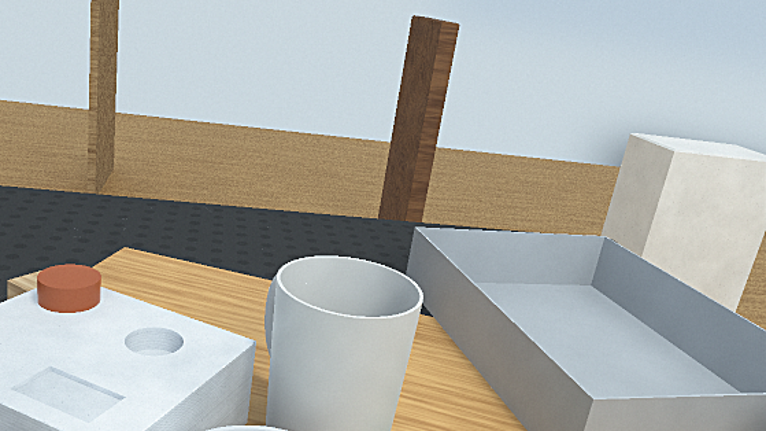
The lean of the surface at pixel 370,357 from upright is 2 degrees.
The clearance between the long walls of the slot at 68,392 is 0.026 m.
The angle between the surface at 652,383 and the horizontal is 0 degrees.
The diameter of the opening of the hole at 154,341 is 0.033 m.
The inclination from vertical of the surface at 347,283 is 2 degrees.
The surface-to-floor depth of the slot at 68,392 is 0.003 m.
